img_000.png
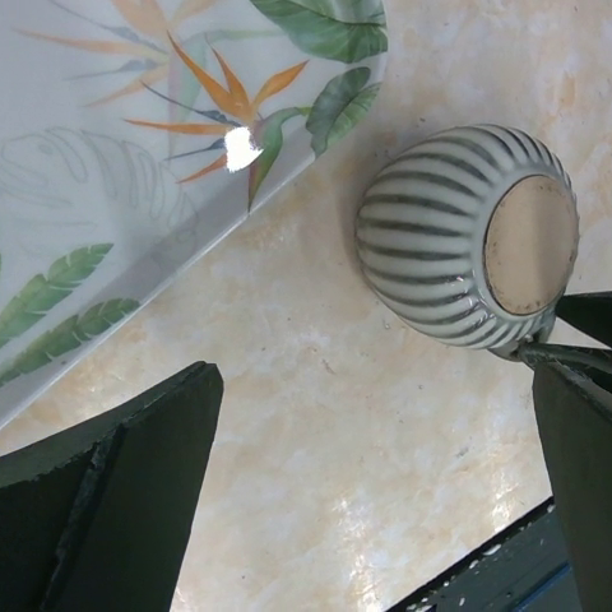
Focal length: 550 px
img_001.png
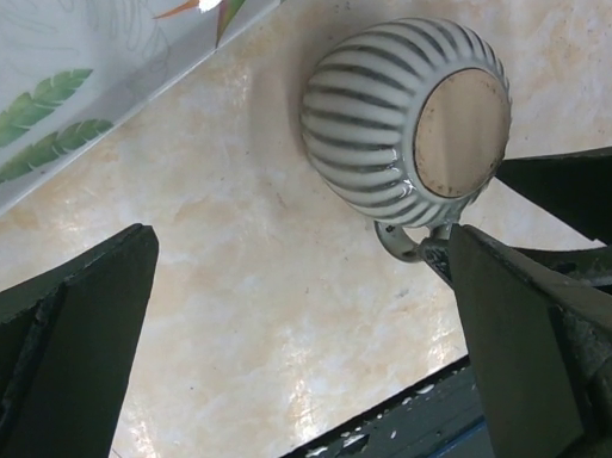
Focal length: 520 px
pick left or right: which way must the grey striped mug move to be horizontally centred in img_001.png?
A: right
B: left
B
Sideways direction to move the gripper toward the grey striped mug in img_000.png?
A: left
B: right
B
